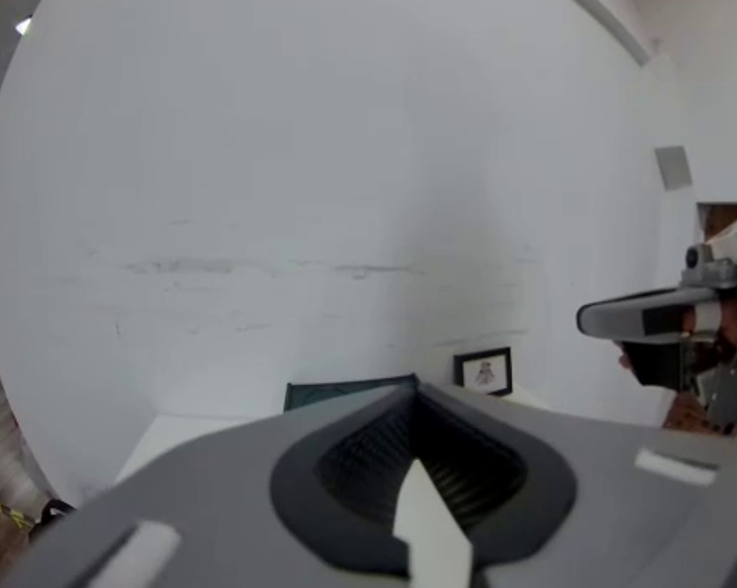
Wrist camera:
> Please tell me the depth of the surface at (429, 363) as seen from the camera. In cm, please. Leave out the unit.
49.1
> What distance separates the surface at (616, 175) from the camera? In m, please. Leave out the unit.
0.529
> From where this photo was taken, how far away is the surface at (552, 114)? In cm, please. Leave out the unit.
43.7
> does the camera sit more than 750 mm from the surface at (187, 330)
no
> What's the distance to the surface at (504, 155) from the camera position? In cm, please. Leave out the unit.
43.2
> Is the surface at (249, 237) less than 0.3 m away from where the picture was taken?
no
